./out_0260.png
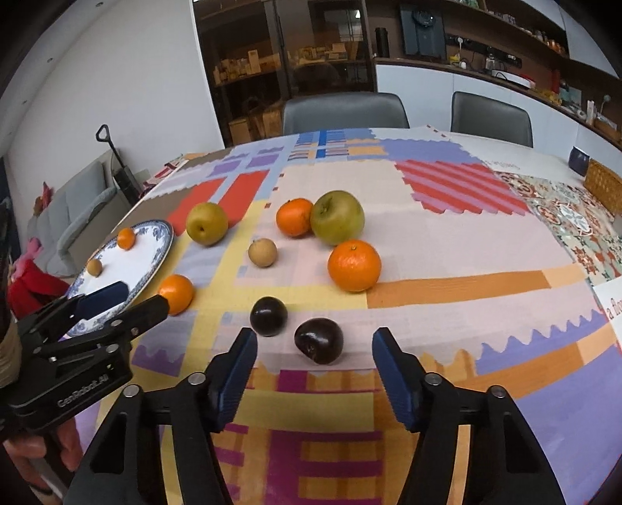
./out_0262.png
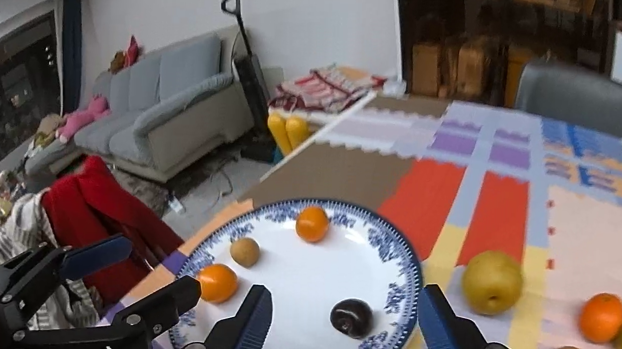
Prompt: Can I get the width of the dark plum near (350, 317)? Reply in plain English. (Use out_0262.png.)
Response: A grasp on the dark plum near (350, 317) requires a jaw opening of about 3.0 centimeters.

